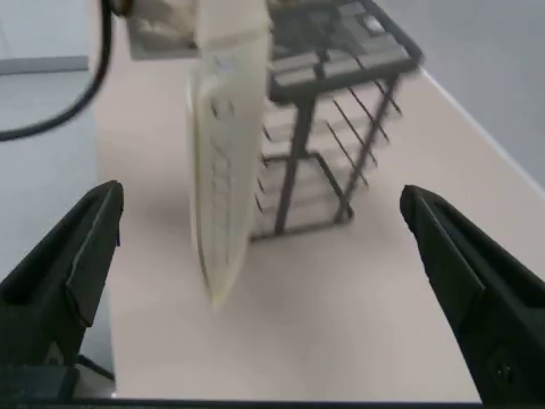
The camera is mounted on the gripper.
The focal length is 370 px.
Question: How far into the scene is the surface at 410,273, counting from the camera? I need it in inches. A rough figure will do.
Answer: Maybe 17 in.

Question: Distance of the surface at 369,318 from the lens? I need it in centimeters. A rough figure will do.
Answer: Close to 40 cm.

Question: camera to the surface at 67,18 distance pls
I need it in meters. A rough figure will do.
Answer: The surface at 67,18 sits about 1.67 m away.

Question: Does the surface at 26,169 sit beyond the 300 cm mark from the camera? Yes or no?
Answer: no

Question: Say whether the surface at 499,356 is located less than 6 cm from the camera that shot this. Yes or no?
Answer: no

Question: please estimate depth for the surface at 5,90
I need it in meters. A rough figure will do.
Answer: 1.79 m or so.

